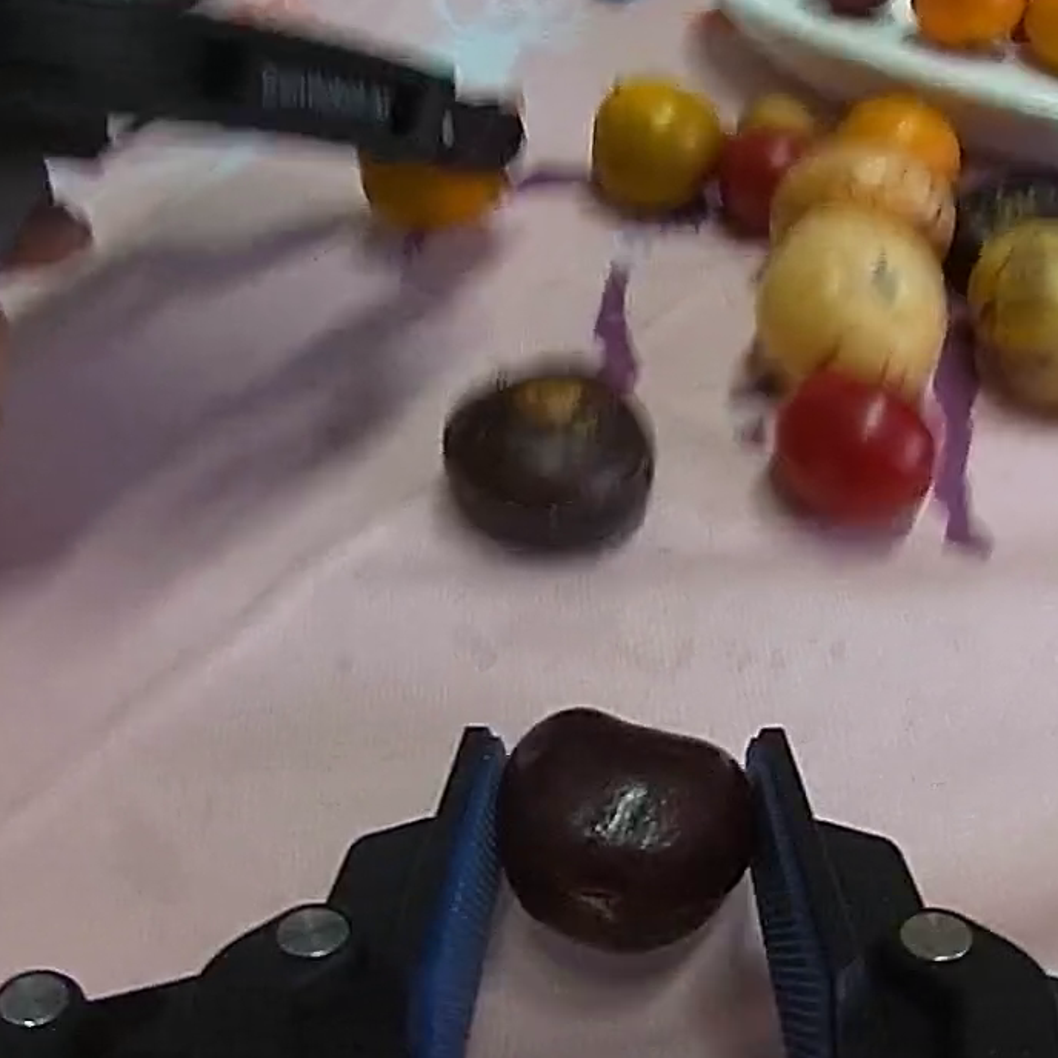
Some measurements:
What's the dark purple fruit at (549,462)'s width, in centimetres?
3.9

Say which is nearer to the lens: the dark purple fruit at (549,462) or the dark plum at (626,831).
dark plum

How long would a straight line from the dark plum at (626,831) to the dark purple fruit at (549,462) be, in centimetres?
7.9

